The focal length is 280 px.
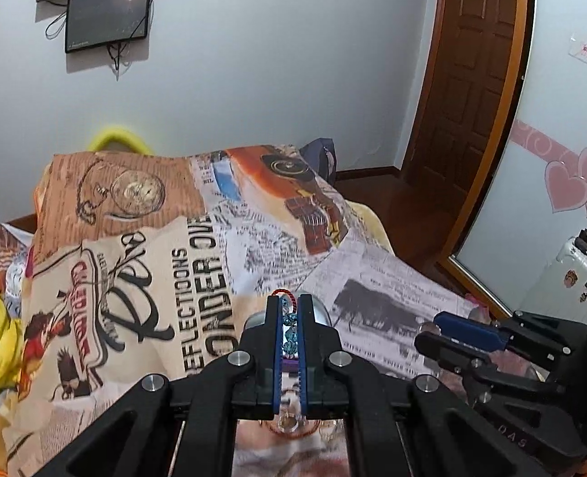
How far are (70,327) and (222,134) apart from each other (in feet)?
4.34

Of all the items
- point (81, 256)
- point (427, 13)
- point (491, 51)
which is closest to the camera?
point (81, 256)

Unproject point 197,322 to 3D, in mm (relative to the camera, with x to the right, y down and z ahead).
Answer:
(-115, 102, 313)

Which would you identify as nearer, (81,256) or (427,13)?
(81,256)

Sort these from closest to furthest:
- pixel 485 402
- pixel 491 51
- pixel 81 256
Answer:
pixel 485 402 → pixel 81 256 → pixel 491 51

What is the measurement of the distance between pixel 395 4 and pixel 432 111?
0.86m

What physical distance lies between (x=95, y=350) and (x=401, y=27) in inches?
88.97

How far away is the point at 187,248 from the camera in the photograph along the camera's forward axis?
0.40 m

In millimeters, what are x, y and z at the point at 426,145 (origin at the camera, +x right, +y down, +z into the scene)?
(1030, -716, 1900)

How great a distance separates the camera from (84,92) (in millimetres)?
893

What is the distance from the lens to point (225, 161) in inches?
30.87

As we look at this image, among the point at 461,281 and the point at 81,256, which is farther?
the point at 461,281

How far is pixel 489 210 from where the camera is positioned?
1.05 meters

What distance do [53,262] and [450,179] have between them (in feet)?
7.15

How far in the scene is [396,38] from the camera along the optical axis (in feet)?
4.93

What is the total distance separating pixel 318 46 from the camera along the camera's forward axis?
1.33 m

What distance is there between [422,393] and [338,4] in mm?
1821

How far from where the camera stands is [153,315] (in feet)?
1.01

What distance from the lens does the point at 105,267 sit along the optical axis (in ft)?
1.32

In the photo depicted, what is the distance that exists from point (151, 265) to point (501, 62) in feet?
6.73

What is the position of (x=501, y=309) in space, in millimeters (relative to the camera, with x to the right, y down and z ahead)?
(999, 343, 1037)

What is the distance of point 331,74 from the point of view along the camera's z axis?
58.71 inches

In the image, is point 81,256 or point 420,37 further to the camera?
point 420,37
